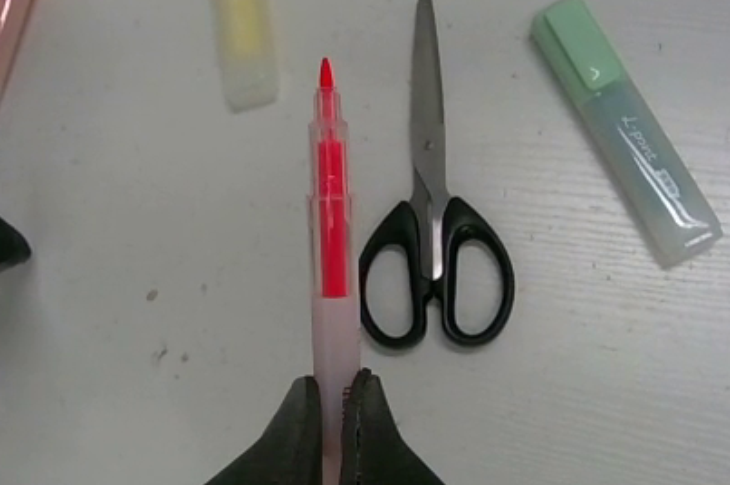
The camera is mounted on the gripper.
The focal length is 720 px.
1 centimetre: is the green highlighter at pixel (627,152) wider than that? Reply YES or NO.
YES.
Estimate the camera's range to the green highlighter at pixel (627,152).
27.7 centimetres.
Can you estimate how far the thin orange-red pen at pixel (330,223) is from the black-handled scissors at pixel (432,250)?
14.8 centimetres.
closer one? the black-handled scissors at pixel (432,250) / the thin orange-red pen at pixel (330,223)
The thin orange-red pen.
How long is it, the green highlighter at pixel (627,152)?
11.6 centimetres.
